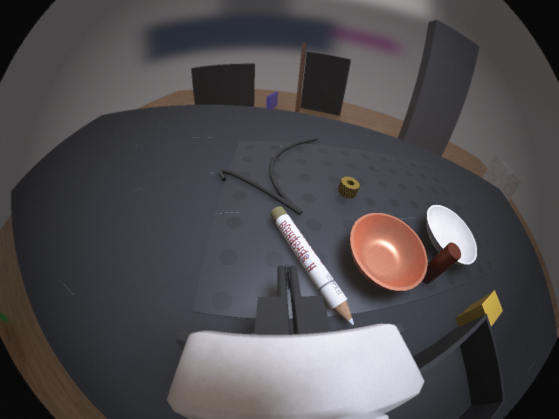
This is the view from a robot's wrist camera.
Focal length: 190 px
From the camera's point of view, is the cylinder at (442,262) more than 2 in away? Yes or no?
Yes.

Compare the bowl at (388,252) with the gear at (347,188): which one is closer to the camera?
It's the bowl.

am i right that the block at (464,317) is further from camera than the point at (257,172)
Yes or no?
No.

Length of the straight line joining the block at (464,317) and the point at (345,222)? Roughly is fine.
It's about 7 in.

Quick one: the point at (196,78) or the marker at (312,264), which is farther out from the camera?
Looks like the point at (196,78).

